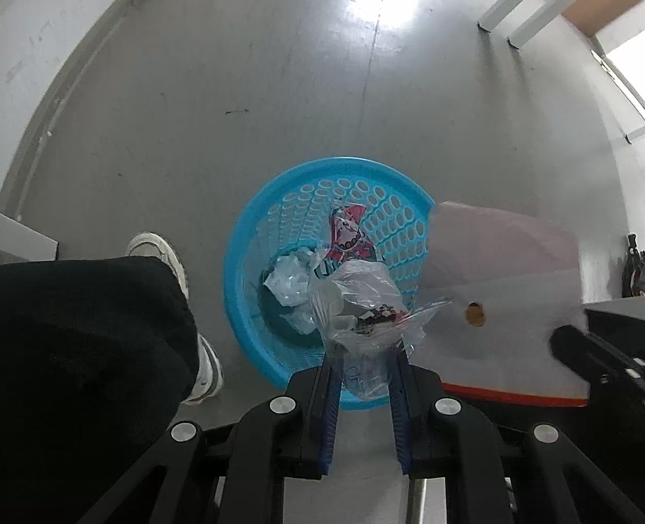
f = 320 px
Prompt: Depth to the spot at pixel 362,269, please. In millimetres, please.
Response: 175

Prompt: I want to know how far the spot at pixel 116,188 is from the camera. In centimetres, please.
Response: 51.2

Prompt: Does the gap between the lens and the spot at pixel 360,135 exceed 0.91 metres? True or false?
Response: False.

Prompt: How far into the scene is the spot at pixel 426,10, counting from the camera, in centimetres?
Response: 80.5

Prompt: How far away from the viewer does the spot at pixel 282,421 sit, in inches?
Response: 3.0

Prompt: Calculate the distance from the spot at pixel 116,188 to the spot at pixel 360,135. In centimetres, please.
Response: 50.5

